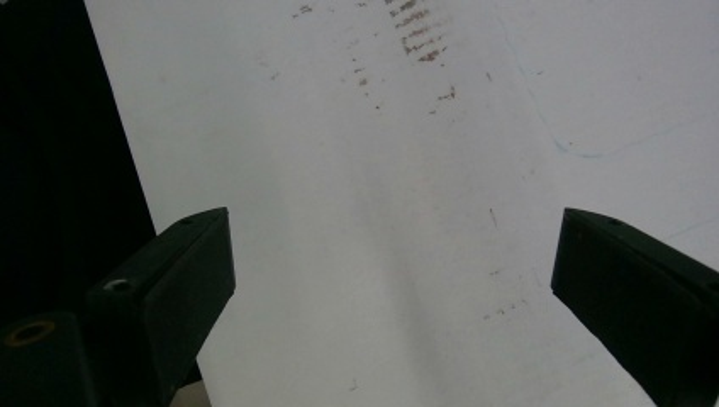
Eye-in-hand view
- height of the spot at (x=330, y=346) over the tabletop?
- 0.0 cm
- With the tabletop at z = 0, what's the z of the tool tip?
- 15.6 cm
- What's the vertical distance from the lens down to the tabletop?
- 26.9 cm
